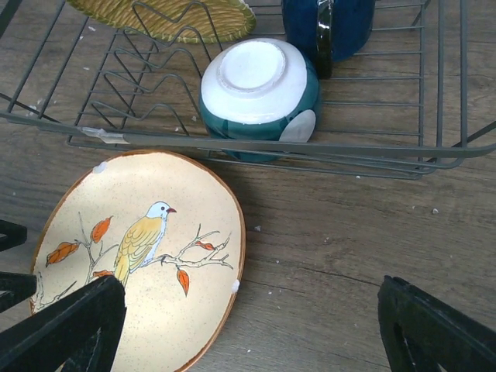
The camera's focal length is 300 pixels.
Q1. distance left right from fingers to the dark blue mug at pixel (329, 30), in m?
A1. right 0.064m

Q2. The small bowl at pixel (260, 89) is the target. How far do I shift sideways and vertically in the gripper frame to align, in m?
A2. right 0.007m and up 0.040m

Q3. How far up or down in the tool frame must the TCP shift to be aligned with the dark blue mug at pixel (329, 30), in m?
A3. up 0.083m

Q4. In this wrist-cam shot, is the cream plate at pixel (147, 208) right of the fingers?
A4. no

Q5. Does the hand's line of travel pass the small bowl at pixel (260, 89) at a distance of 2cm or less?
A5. no

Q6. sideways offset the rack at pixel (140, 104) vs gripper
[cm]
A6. left 13.2cm

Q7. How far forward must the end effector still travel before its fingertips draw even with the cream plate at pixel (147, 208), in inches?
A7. 7.1in

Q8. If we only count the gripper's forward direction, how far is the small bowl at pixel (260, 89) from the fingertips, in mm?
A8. 176mm

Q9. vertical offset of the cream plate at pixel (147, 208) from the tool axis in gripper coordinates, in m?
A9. down 0.071m

